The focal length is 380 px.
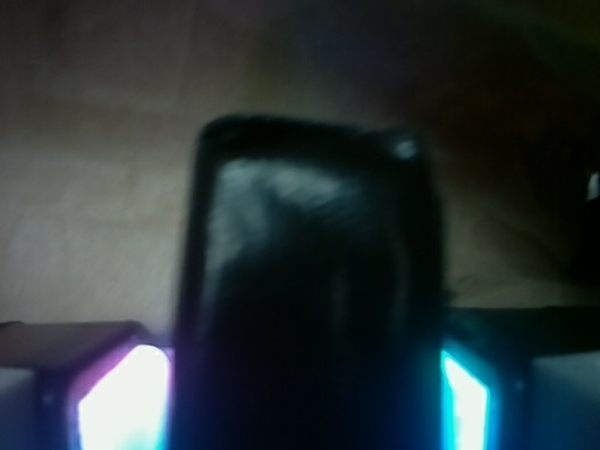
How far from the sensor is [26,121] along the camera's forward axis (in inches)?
2.36

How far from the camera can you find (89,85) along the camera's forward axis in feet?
0.205

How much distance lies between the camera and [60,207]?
0.206 feet

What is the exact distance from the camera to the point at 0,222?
0.191ft

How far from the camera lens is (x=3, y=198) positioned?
5.8 cm

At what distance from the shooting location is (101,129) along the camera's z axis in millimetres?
64

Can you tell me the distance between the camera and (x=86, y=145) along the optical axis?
2.52 inches

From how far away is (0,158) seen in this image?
0.058 m

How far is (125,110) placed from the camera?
0.213ft
